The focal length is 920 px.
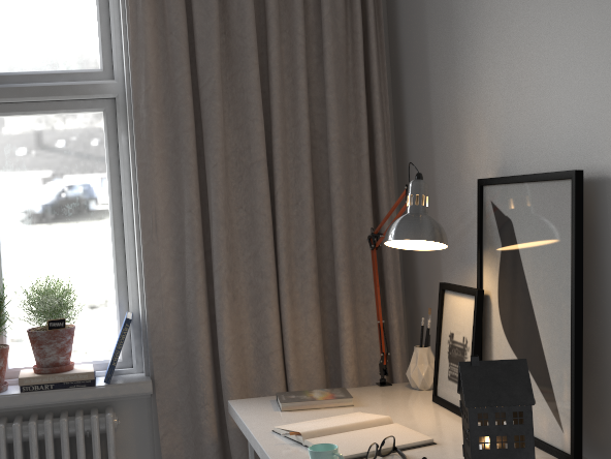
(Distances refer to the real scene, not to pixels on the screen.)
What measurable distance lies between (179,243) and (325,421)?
84 centimetres

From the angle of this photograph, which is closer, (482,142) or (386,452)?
(386,452)

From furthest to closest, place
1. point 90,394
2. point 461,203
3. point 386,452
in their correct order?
point 90,394, point 461,203, point 386,452

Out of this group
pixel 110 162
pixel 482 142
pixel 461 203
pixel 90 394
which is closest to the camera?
pixel 482 142

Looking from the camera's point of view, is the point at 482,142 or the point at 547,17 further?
the point at 482,142

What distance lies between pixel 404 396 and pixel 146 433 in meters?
0.88

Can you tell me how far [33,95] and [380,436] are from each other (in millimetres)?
1612

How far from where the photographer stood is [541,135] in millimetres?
2171

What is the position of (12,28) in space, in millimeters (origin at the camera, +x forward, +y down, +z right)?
(2995, -671, -977)

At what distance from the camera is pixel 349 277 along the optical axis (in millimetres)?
2958

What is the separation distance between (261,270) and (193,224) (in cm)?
26

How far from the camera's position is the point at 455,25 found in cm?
260

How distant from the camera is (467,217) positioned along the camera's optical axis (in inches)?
103

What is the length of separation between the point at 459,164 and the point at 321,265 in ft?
2.09

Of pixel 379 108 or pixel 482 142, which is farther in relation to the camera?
pixel 379 108

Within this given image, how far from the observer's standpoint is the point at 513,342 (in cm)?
223

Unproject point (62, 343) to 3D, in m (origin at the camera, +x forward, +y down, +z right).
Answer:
(2.88, 0.36, -0.77)

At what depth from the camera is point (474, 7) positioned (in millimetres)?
2476

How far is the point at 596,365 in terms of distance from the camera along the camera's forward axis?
201 cm

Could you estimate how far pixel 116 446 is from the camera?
298 cm

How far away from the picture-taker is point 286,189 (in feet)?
9.76

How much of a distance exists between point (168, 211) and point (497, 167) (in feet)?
3.51

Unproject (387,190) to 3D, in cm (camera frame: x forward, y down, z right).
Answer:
(302, -13, 27)
